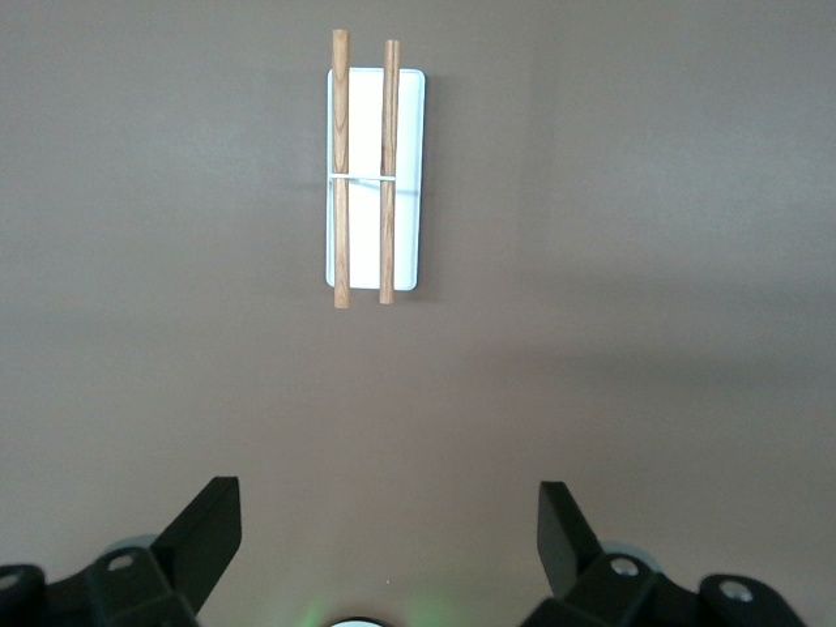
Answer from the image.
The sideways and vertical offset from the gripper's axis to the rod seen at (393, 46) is 0.016m left and 0.280m up.
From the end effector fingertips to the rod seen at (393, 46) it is 0.420m.
